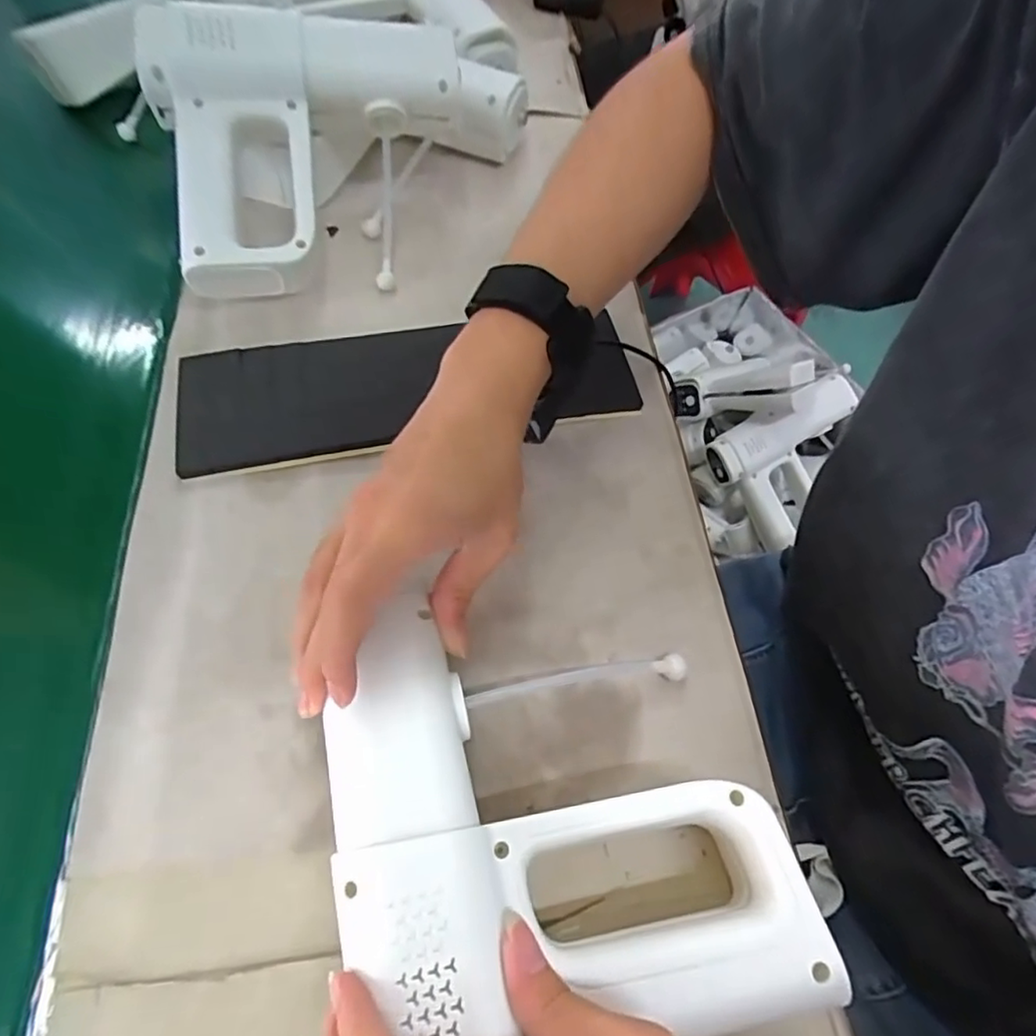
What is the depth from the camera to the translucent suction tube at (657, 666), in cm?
31.9
